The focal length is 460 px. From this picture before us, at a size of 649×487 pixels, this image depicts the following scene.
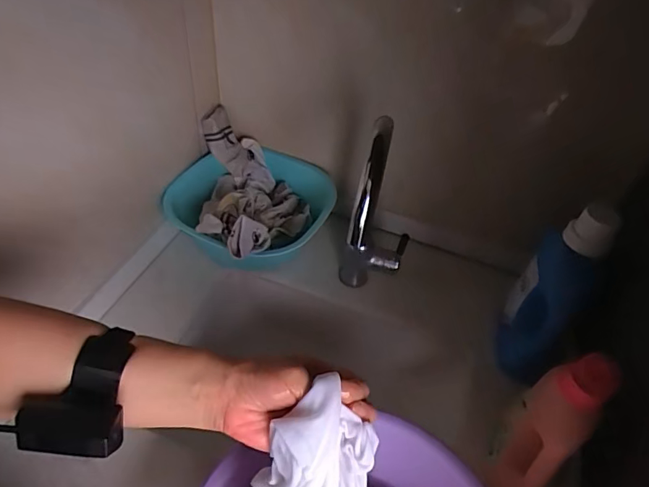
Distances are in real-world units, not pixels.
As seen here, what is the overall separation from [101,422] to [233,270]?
50.1 centimetres

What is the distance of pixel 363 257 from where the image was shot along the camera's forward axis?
0.77 metres

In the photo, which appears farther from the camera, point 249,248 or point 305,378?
point 249,248

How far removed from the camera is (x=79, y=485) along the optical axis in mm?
538

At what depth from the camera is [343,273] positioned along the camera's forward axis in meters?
0.84

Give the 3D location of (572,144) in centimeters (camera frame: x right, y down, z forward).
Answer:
(61.2, -24.5, 113.0)

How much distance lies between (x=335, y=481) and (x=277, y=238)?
18.98 inches

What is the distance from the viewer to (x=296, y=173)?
2.813 ft

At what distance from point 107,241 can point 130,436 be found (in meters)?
0.29

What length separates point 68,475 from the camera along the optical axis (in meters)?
0.54

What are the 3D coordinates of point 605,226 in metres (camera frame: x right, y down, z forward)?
(0.363, -0.022, 0.592)

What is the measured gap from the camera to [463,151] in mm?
1261

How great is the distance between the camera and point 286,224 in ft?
2.66

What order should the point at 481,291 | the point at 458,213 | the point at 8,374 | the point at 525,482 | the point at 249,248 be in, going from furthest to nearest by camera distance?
the point at 458,213 → the point at 481,291 → the point at 249,248 → the point at 525,482 → the point at 8,374

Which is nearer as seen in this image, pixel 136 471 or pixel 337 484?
pixel 337 484

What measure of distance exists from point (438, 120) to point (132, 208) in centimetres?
82.9

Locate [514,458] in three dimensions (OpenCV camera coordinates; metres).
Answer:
(0.222, 0.252, 0.535)

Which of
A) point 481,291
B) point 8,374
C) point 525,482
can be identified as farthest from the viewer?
point 481,291

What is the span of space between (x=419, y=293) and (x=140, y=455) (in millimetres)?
495

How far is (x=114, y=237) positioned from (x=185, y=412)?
0.42 m

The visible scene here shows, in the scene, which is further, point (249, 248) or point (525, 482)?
point (249, 248)

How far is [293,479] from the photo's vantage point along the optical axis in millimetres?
361

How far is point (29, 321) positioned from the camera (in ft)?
1.17
